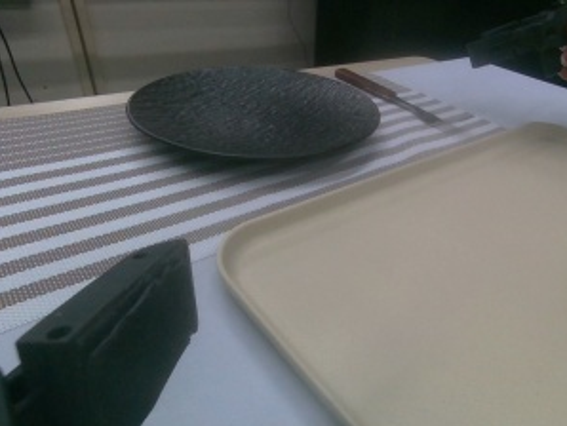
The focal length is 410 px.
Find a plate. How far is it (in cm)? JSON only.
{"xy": [233, 111], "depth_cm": 37.7}
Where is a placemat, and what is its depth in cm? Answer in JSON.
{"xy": [73, 193], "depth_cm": 26.0}
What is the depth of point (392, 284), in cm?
22.1
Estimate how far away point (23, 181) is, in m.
0.265
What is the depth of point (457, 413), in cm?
16.4
